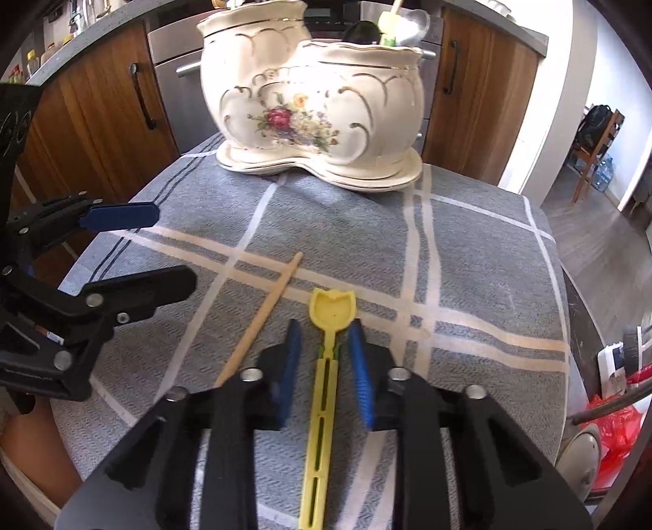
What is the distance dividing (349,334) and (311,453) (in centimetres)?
6.0

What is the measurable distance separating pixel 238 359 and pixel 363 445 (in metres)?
0.075

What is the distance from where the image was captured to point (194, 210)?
0.190 m

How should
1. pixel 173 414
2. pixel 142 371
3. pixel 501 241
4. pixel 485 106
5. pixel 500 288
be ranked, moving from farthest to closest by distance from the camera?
pixel 485 106 → pixel 501 241 → pixel 500 288 → pixel 142 371 → pixel 173 414

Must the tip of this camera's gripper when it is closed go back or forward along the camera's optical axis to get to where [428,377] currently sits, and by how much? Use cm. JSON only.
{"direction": "back", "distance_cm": 1.9}

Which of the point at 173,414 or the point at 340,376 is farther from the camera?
the point at 340,376

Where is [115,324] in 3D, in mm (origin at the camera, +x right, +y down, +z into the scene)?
(-79, 22, 70)

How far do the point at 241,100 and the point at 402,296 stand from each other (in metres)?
0.165

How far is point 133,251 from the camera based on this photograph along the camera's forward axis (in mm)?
167

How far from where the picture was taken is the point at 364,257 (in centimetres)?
15.5

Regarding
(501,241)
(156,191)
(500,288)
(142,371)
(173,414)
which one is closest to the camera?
(173,414)

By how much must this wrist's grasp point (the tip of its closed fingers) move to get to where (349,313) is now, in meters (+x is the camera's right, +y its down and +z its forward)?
(0.013, -0.012, 0.002)

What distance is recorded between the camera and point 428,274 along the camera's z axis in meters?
0.143

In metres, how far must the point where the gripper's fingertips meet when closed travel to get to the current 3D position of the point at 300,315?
0.018

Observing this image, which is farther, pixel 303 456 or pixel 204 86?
pixel 204 86

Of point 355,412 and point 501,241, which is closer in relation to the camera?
point 355,412

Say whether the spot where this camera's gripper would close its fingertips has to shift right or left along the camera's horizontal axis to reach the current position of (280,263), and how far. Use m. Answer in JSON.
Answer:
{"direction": "left", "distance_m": 0.028}

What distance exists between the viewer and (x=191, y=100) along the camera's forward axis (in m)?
0.347

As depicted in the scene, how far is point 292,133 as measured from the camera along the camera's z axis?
16.2 centimetres

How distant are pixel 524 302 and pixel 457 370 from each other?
0.075 metres

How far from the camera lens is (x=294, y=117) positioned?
146 mm

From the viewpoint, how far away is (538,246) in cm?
15.8

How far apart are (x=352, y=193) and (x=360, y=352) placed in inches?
4.69

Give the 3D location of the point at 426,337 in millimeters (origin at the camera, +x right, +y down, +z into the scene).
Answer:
(56, 38, 124)

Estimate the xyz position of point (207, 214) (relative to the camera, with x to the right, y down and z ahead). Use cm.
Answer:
(-9.4, -4.4, 18.7)

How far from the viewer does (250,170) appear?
0.186 m

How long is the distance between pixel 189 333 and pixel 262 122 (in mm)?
148
